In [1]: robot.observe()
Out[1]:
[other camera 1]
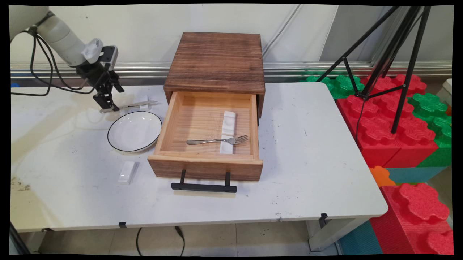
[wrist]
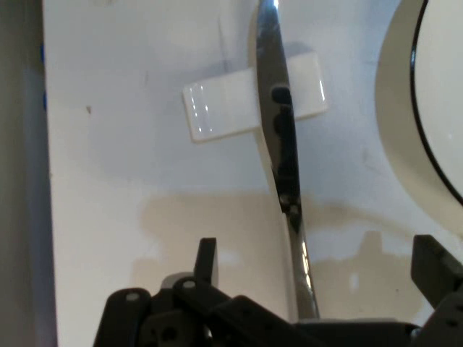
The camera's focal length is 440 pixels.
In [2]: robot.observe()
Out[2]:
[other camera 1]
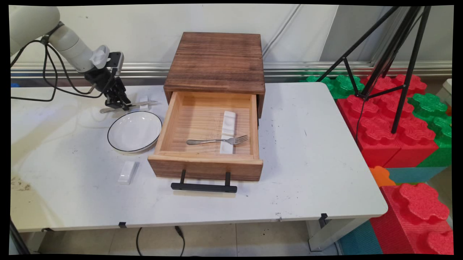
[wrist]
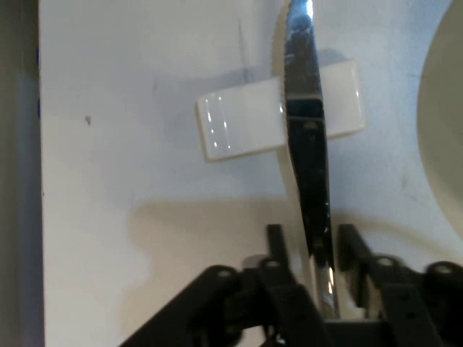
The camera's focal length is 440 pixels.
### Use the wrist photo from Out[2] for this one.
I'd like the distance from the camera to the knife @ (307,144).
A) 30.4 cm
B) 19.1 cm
B) 19.1 cm

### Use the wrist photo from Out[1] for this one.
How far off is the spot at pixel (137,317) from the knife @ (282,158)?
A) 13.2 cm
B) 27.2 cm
A) 13.2 cm

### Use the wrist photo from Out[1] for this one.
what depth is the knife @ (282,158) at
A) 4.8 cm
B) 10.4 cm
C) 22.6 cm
C) 22.6 cm

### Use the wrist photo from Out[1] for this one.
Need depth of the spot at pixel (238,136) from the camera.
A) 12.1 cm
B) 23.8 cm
B) 23.8 cm

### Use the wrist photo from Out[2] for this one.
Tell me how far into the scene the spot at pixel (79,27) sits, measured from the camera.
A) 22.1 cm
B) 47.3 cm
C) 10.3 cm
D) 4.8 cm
A) 22.1 cm

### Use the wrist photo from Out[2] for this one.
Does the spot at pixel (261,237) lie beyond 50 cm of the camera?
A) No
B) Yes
A) No

